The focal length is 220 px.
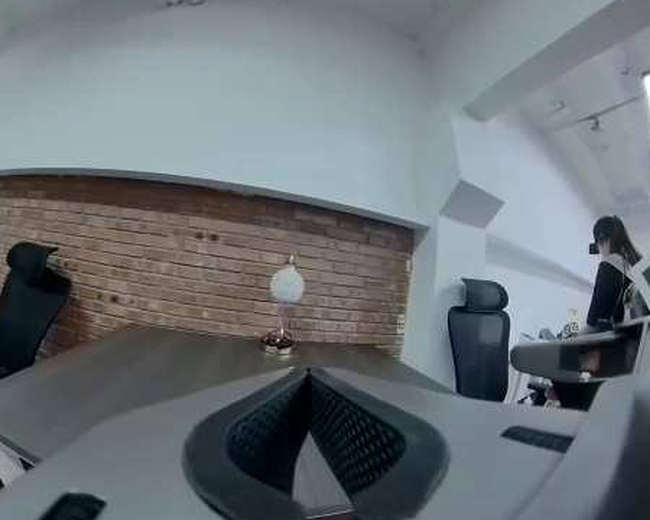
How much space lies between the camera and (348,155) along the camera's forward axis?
3.233ft

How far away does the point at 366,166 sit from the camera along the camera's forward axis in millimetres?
1010

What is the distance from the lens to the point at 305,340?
1.013 meters

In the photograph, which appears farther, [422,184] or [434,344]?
[422,184]

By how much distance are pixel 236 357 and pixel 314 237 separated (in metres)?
0.635

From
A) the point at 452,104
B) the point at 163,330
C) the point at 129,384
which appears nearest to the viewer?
the point at 129,384

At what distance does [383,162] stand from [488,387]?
1.239 m

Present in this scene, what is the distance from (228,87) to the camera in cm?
83.0

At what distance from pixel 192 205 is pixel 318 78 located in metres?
0.925

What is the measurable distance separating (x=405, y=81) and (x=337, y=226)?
1.091 metres

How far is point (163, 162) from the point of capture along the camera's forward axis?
2.418 feet

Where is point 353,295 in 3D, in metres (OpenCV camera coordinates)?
(0.144, 0.180, 1.098)

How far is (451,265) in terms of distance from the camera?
106.5 centimetres

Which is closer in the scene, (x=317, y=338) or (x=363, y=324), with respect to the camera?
(x=317, y=338)

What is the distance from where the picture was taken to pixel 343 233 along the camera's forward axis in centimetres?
109.9

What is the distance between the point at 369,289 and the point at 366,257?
16.7 centimetres

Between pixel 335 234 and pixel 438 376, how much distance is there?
917mm

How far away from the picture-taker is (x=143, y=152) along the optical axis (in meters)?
0.709

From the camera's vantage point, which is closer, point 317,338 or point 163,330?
point 163,330

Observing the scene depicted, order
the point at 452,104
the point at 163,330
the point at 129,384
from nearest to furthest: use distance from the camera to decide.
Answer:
the point at 129,384
the point at 163,330
the point at 452,104

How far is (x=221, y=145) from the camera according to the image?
0.814 metres

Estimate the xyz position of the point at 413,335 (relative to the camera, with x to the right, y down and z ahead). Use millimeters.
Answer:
(485, 408, 1114)

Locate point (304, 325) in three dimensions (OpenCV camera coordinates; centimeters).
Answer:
(-9.8, 31.6, 101.5)
